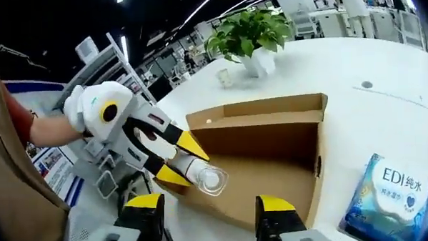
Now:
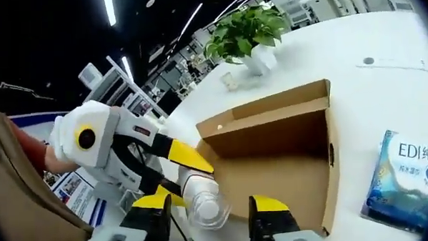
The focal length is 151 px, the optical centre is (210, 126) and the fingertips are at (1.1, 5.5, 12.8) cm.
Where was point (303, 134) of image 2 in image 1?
[293, 142]
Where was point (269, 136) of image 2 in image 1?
[258, 139]
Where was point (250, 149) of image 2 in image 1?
[237, 148]
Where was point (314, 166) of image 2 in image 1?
[300, 175]
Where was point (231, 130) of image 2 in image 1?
[221, 126]
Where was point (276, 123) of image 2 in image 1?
[268, 127]
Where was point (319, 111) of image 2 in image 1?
[311, 123]
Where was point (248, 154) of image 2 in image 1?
[234, 152]
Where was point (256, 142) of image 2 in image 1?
[244, 142]
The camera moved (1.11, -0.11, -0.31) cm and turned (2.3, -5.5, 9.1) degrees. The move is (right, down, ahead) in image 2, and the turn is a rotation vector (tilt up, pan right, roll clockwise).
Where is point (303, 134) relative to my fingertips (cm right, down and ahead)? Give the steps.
In image 1: (293, 142)
Lens distortion: too large to triangulate
Depth by eye ≈ 21.2 cm
Right of the camera ≈ 15.1 cm
Down from the camera ≈ 1.3 cm
Offset = (right, down, depth) - fingertips = (15.1, 1.3, 21.2) - (1.1, 5.5, 12.8) = (14.0, -4.2, 8.4) cm
Between the fingers? no
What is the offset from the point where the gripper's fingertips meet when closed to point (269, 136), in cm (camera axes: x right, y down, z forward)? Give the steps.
In image 1: (258, 139)
Lens distortion: small
With the camera's turn undone = (258, 139) rotated by (-2.3, 5.5, -9.1) degrees = (277, 136)
Disparity in x = 277 - 269 = 8 px, too small to triangulate
Depth by eye ≈ 26.3 cm
Right of the camera ≈ 10.8 cm
Down from the camera ≈ 1.9 cm
Offset = (right, down, depth) - fingertips = (10.8, 1.9, 26.3) - (1.1, 5.5, 12.8) = (9.7, -3.6, 13.5) cm
Between the fingers? no
